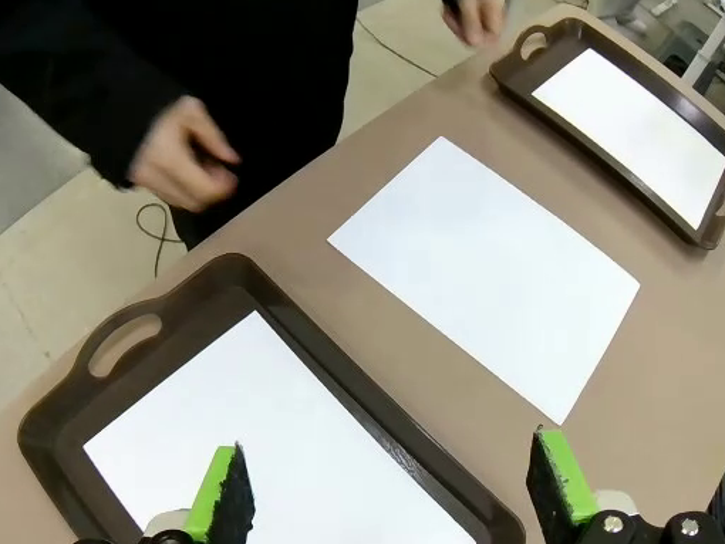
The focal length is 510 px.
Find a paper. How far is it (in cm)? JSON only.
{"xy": [496, 273], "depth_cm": 53.4}
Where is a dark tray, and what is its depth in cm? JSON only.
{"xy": [519, 74], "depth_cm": 67.4}
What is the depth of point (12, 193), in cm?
154.5
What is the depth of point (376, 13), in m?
2.043
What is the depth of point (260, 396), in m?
0.450
